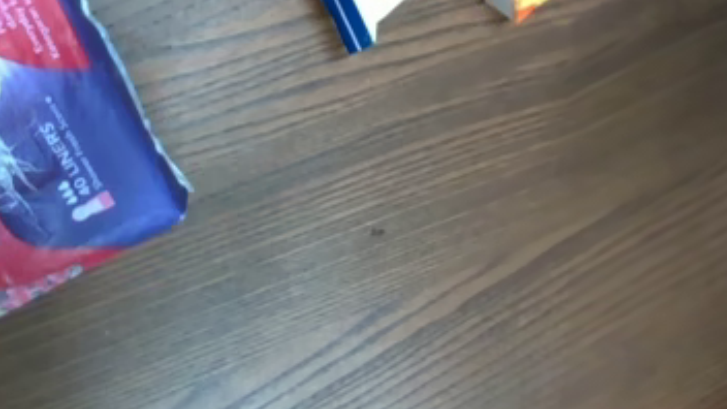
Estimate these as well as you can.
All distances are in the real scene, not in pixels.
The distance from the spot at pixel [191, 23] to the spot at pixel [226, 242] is 0.10 meters.
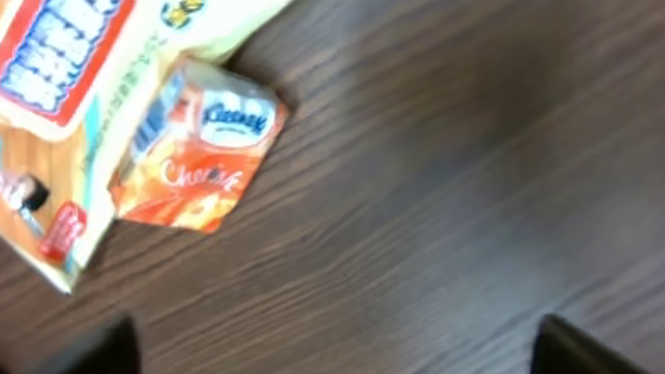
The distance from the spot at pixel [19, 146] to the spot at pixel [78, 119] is 0.04 meters.
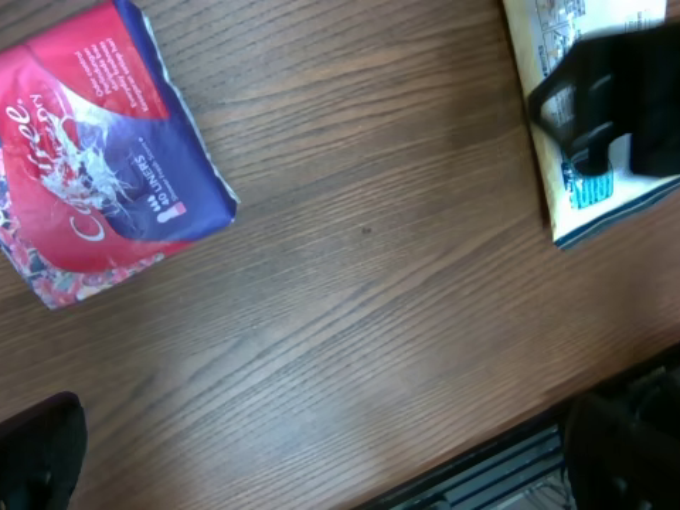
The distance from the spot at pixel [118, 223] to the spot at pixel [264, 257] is 0.11 meters.
